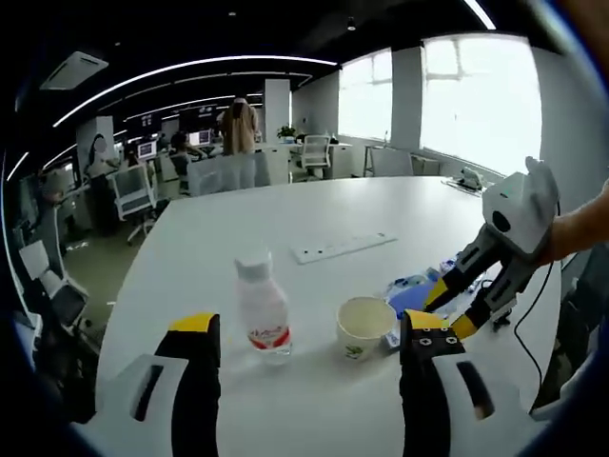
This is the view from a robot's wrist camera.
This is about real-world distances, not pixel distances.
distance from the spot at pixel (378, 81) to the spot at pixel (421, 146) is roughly 1.58m
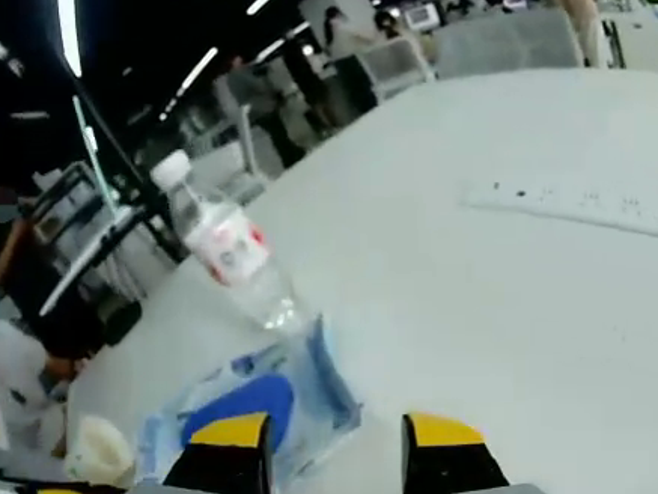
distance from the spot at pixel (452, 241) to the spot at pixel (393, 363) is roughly 0.13m
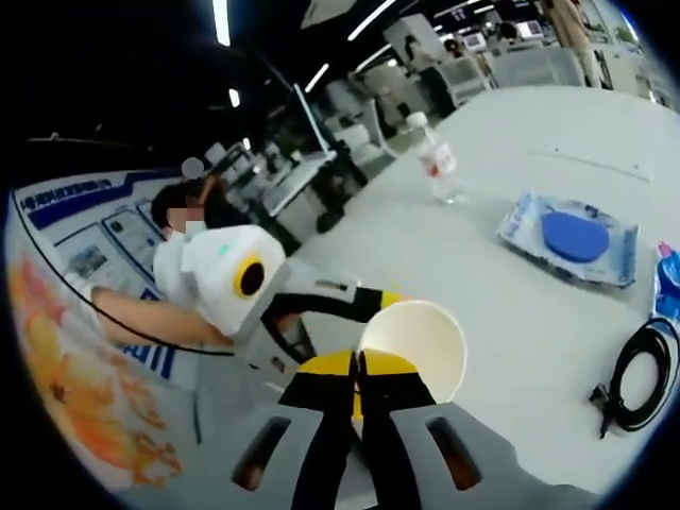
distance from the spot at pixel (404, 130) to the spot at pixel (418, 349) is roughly 4.34m
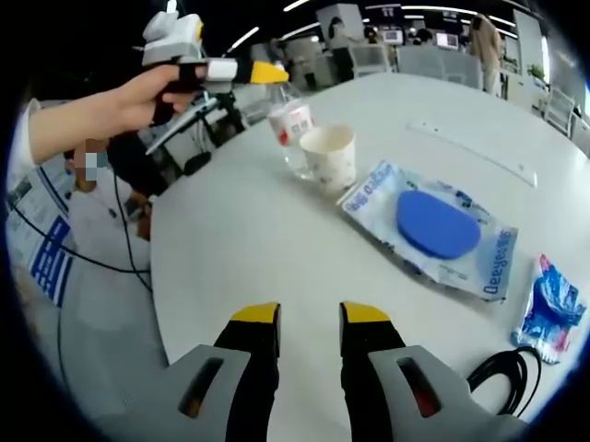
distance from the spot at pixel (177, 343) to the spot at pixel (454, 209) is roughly 0.38m
